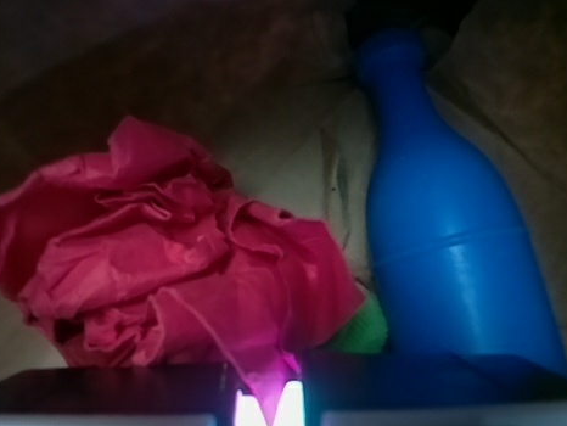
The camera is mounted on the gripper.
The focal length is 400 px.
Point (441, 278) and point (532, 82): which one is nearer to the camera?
Point (441, 278).
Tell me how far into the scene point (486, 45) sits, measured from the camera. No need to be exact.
10 centimetres, roughly.
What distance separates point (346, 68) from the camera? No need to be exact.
Its depth is about 11 centimetres.
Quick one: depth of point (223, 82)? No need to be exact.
Depth: 11 centimetres.
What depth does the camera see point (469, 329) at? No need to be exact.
Roughly 7 centimetres from the viewpoint.
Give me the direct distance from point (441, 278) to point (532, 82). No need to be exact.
Best guess: 6 centimetres.
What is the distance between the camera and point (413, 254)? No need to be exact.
About 8 centimetres.
